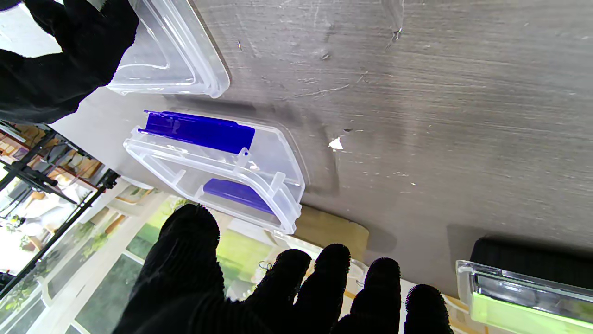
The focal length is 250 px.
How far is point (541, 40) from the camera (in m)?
0.107
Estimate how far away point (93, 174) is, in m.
2.145
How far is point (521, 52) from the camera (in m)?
0.114
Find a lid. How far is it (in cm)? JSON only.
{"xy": [223, 160], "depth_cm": 22.5}
